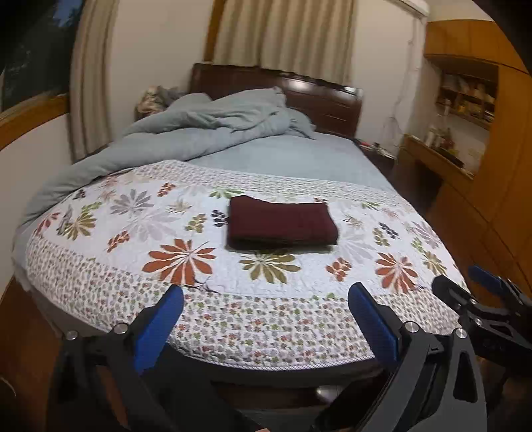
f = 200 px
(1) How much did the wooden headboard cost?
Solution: I can't tell its price from the photo.
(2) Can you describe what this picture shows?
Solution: A gripper with dark fingers is in front of a bed that has a folded dark maroon cloth on a floral cover, with a rumpled grey-blue cover behind it.
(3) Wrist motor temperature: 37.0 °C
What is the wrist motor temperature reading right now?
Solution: 37.0 °C
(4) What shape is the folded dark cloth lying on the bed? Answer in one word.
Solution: Rectangular
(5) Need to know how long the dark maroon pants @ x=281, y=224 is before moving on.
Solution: 0.311 m
